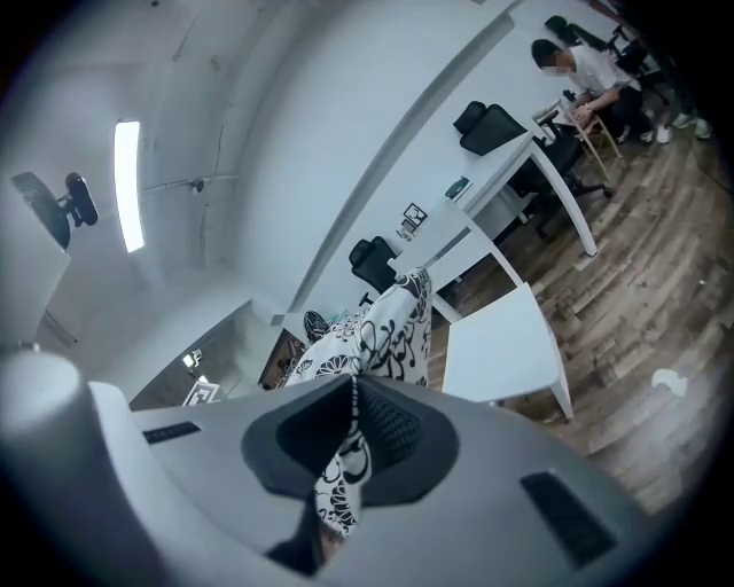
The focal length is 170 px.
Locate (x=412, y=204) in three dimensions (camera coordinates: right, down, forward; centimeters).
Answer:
(51.7, -88.3, 159.7)

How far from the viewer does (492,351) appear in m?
0.47

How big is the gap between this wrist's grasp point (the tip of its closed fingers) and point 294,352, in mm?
3870

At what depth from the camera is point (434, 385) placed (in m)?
1.11

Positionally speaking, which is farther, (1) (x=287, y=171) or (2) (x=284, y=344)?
(2) (x=284, y=344)

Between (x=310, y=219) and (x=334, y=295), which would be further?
(x=334, y=295)

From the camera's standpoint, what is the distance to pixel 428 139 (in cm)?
123.2

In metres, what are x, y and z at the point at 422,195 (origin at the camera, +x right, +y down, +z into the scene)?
(0.605, -0.951, 1.518)

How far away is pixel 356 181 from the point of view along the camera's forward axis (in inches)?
60.74

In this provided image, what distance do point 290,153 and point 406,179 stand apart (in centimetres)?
131.1

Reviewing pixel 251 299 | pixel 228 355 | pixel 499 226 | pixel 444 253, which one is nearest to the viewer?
pixel 444 253

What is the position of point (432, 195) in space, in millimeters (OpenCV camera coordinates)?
(700, -942, 1485)

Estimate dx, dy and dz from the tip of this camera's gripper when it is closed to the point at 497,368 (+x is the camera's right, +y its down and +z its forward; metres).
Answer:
(0.419, 0.179, 0.312)

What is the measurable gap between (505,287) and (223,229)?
3645mm

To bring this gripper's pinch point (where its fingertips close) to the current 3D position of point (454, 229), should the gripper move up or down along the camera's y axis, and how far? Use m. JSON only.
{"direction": "up", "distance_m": 0.271}

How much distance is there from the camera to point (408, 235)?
1323mm

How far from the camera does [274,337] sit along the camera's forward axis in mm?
3495

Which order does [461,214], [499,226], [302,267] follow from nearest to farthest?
[461,214] → [499,226] → [302,267]

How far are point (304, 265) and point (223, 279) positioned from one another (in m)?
1.64

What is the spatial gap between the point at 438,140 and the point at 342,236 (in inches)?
56.20

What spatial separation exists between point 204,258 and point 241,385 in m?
4.66

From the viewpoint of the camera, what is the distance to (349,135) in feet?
4.36

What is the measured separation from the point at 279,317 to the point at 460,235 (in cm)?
293.6

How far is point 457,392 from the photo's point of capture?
48.6cm

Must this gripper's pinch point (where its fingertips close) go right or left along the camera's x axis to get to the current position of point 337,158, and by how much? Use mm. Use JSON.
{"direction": "left", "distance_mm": 225}

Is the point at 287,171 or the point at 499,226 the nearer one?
the point at 499,226

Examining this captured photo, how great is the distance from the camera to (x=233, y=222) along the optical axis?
2.23 meters
